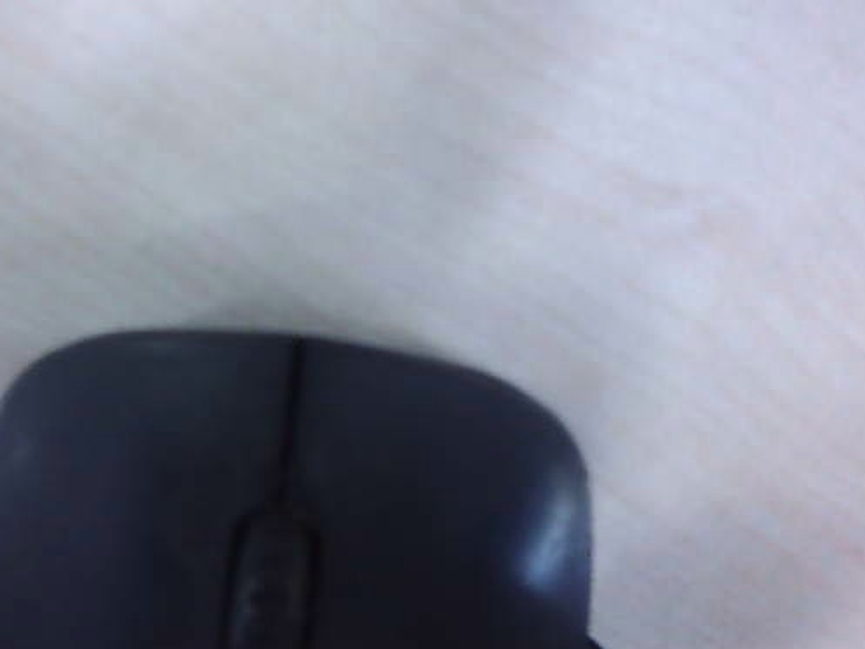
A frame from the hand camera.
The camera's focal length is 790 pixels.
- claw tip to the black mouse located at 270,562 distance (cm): 1.7
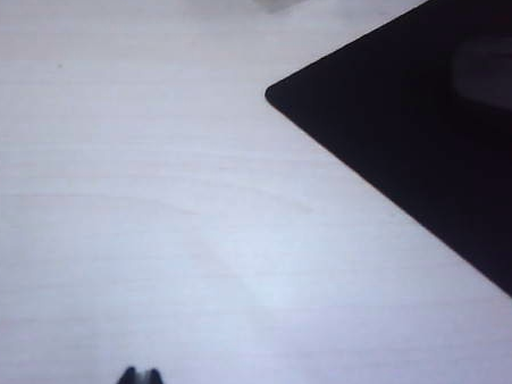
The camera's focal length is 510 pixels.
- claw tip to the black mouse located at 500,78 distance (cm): 22.0
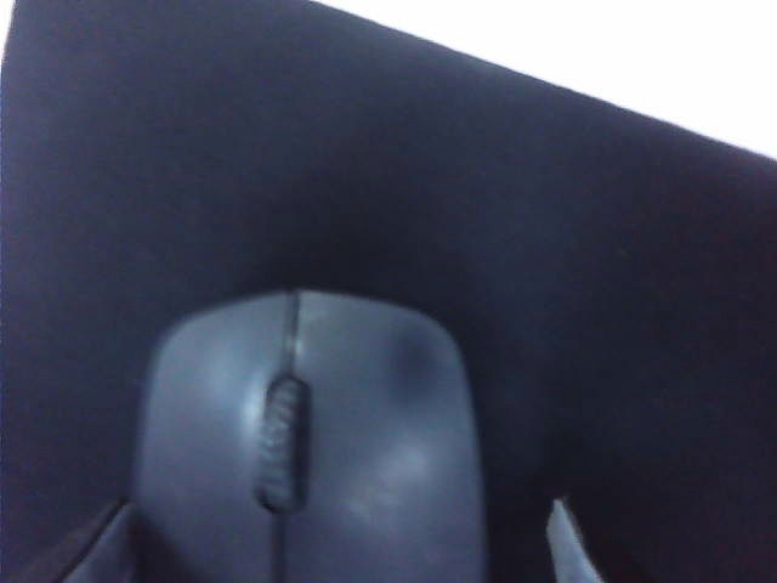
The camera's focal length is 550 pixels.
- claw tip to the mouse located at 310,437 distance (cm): 1.5
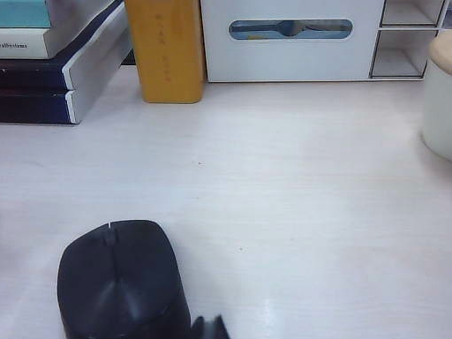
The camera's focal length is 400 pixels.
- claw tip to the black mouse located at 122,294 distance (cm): 11.8
